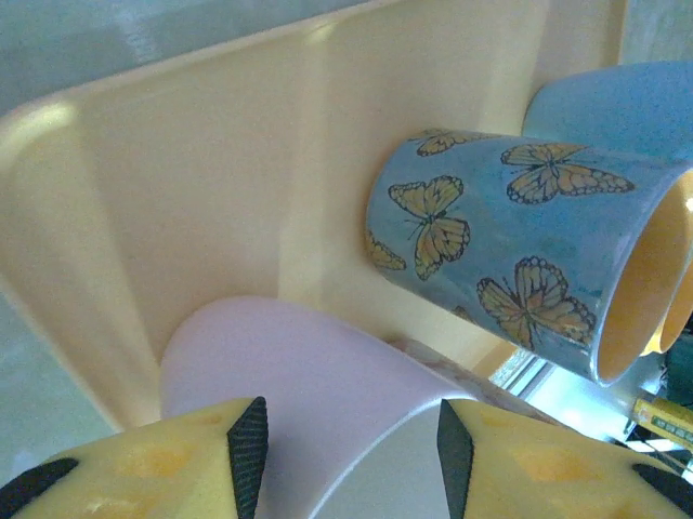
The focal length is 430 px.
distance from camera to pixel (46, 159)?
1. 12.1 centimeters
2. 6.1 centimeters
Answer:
1.
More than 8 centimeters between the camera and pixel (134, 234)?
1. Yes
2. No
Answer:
1.
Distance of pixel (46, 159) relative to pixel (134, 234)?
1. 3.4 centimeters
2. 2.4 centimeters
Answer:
1.
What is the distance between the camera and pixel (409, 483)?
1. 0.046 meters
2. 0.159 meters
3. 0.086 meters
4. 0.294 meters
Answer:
2.
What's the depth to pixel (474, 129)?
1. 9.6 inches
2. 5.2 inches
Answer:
1.
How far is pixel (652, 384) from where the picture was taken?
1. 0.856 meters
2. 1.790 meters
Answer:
1.
